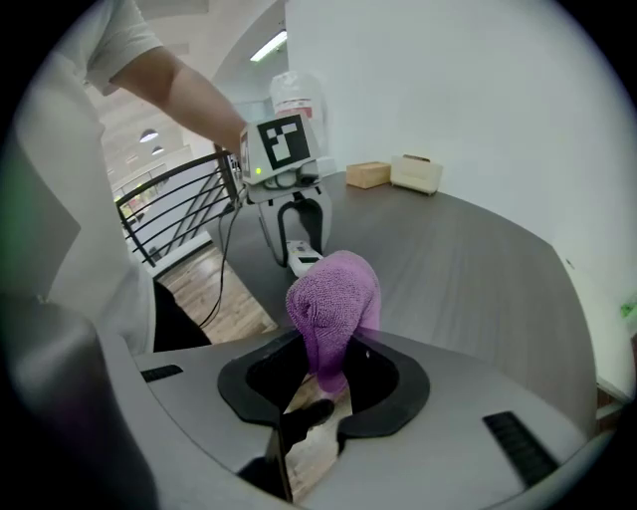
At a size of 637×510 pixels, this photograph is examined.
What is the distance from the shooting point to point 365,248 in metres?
0.301

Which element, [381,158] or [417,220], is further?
[381,158]

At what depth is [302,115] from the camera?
5.16 inches

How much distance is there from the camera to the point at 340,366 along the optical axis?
3.55 inches

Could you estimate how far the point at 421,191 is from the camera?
0.565 meters

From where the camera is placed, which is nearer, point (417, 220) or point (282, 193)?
point (282, 193)

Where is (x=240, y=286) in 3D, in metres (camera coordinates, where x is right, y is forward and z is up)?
(-0.729, 1.170, -0.286)

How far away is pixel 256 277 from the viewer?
257 millimetres

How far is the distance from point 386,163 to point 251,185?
0.706 m

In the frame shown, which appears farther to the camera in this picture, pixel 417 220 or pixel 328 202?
pixel 417 220

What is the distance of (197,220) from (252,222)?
2.178 metres

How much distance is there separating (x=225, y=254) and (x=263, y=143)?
0.906 ft

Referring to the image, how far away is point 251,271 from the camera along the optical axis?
269mm

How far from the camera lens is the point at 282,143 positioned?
13.6cm

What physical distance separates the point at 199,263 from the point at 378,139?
6.541ft

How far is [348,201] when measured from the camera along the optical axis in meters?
0.490

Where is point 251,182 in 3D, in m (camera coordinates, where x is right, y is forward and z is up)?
(-0.079, 0.142, 0.075)

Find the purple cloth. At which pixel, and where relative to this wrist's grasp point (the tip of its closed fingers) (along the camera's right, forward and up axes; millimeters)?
[334, 298], offset (12, -25, 28)
